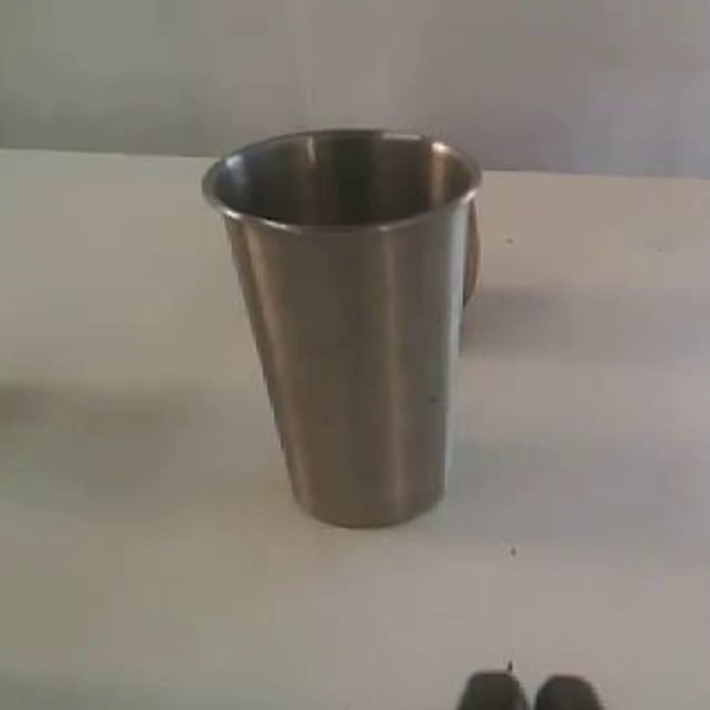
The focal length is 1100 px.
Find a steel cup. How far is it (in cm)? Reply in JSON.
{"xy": [344, 315], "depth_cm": 34.1}
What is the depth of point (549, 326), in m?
0.544
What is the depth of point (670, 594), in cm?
37.6
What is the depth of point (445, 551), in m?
0.396
